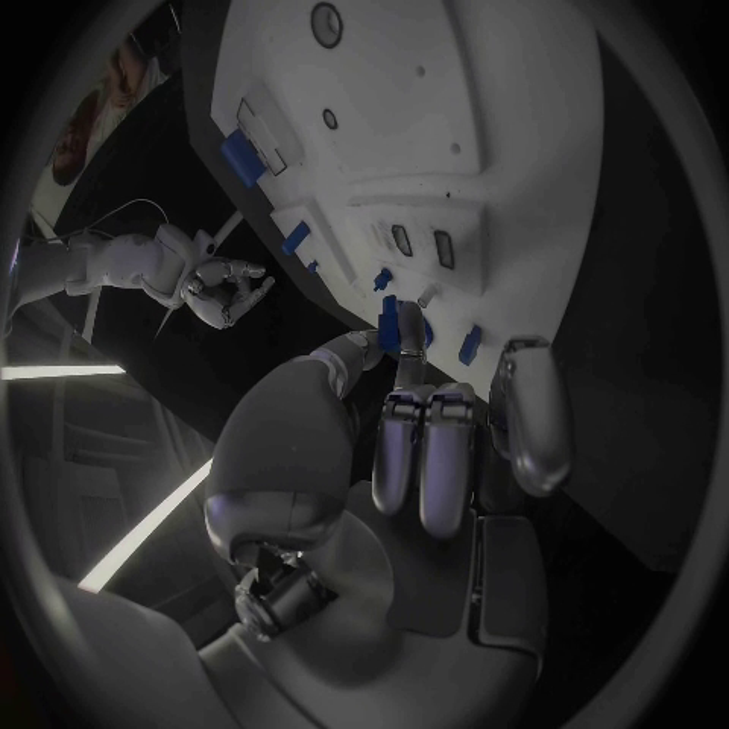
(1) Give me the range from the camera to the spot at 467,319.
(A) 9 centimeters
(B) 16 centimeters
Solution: (B) 16 centimeters
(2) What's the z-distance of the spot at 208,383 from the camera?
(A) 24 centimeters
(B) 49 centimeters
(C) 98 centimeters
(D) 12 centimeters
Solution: (C) 98 centimeters
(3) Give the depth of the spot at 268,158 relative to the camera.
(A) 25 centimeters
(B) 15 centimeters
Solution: (B) 15 centimeters
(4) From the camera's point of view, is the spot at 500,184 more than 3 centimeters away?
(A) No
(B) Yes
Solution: (B) Yes
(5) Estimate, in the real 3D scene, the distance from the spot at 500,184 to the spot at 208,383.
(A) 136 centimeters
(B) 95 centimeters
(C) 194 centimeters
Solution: (A) 136 centimeters
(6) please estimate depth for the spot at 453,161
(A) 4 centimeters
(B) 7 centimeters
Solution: (B) 7 centimeters
